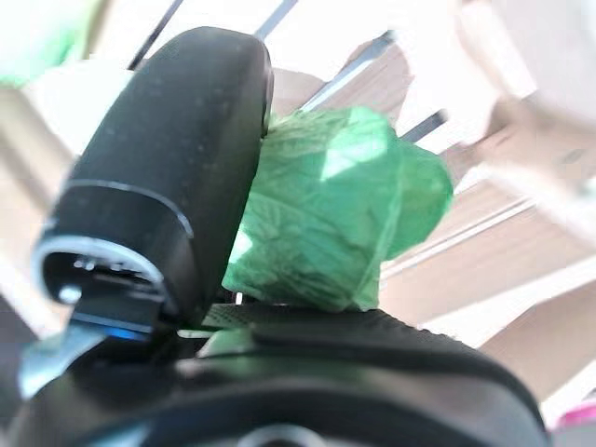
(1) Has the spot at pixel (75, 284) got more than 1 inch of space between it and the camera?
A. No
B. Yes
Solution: B. Yes
